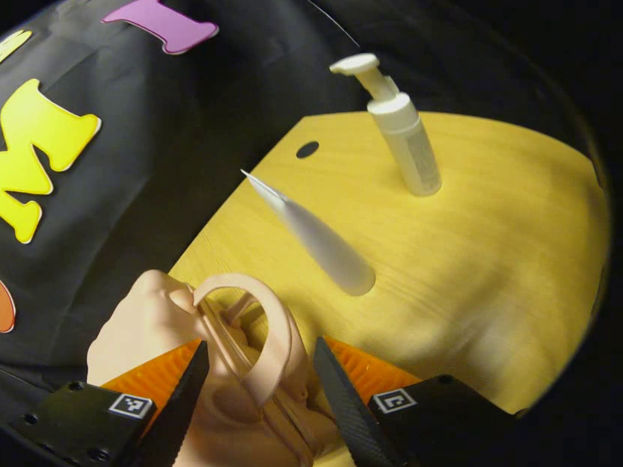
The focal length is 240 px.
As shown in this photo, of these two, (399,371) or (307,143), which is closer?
(399,371)

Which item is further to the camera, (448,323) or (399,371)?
(448,323)

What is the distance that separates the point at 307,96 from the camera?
1.676ft

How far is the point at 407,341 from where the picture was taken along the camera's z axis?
0.596ft

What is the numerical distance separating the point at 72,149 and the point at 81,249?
243 mm

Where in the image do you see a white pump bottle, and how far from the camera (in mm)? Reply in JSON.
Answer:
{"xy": [401, 133], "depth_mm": 197}

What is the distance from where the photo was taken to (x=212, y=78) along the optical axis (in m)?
0.362

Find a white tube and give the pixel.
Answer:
(320, 241)

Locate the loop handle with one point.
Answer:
[265, 330]

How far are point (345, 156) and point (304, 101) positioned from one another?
26.9 cm

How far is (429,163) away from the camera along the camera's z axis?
0.733 feet

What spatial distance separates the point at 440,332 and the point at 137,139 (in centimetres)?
55.5

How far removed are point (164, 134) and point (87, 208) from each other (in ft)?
0.753

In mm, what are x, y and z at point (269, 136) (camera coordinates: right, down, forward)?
(-87, -258, 505)

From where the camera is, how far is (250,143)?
0.483 metres

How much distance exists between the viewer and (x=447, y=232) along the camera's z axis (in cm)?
22.1

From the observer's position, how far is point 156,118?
0.333 m

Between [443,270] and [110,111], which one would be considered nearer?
[443,270]

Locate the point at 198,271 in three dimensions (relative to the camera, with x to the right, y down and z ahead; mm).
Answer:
(-220, 86, 422)

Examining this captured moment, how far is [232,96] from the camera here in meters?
0.407

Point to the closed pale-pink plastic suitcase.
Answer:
(233, 419)
